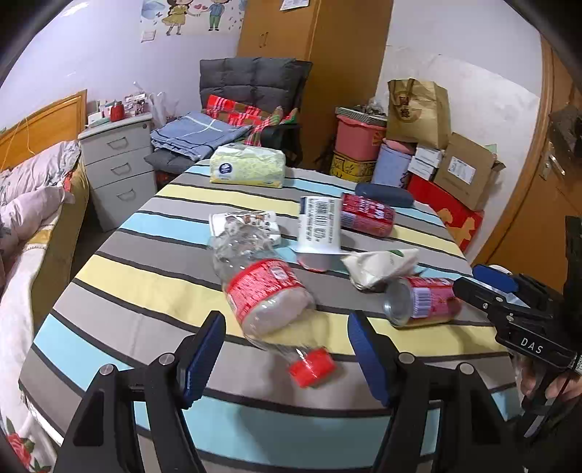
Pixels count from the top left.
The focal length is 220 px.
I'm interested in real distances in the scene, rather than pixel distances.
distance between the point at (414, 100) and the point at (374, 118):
9.0 in.
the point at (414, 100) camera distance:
25.8 in.
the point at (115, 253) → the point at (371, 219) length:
13.6 in.
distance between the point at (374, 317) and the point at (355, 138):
39.0 in.
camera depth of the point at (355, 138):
37.2 in.
